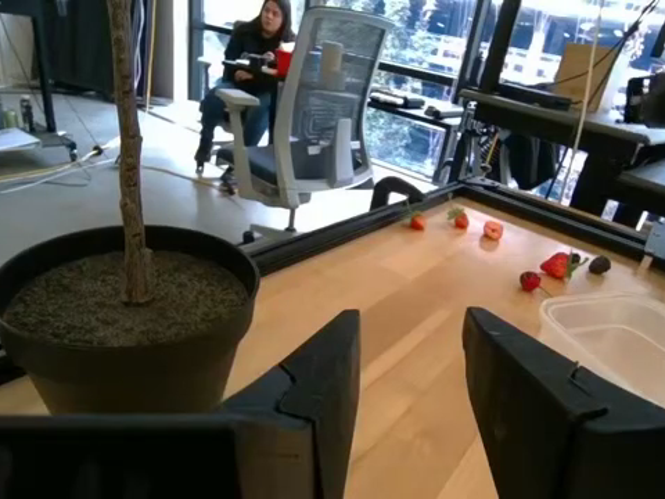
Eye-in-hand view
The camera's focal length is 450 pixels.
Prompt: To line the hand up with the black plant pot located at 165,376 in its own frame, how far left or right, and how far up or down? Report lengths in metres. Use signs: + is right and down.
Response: [-0.105, 0.068]

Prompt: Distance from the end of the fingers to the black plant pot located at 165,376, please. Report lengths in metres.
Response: 0.148

